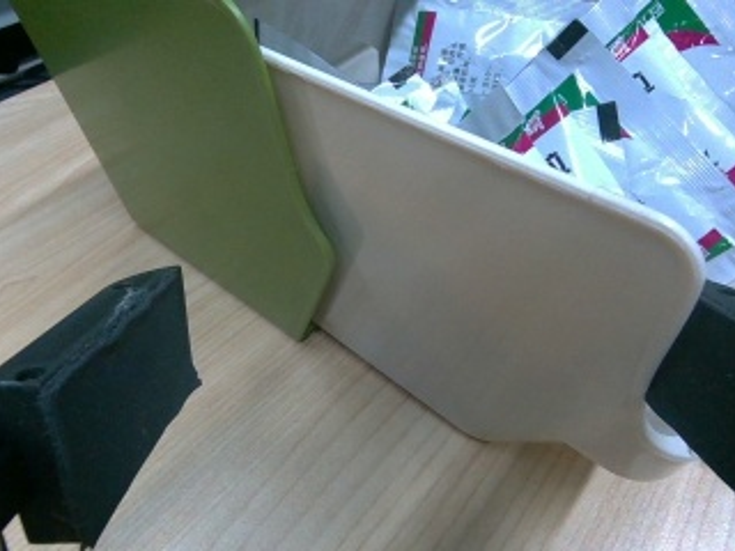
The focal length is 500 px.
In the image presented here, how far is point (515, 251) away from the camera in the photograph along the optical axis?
8.7 centimetres

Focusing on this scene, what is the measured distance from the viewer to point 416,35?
18.2 centimetres

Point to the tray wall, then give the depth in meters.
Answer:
(501,285), 0.096 meters

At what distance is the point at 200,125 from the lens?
0.134 m

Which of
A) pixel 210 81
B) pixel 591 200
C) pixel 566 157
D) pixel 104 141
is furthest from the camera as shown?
pixel 104 141

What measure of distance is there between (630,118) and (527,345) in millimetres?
85

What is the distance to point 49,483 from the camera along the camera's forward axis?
0.062m

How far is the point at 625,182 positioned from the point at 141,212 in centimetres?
19.5

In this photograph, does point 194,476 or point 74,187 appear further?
point 74,187

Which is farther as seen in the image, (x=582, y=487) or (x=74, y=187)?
(x=74, y=187)

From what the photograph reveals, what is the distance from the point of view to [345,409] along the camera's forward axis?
176 mm

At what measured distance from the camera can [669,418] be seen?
81mm

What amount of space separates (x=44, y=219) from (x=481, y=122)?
23.1cm

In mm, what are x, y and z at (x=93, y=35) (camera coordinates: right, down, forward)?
(-80, -70, 145)

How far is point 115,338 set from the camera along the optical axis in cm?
7.1

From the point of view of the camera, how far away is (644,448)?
9.8 centimetres

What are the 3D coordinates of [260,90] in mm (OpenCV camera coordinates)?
(-22, -38, 103)

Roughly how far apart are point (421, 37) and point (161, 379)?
0.505 feet
